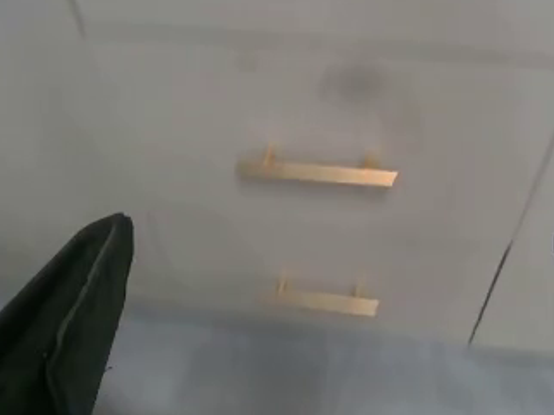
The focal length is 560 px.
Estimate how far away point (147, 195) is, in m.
0.661
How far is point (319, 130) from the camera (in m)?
0.548
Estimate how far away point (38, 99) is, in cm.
55.7
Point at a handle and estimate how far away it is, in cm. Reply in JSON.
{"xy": [269, 169], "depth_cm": 58.9}
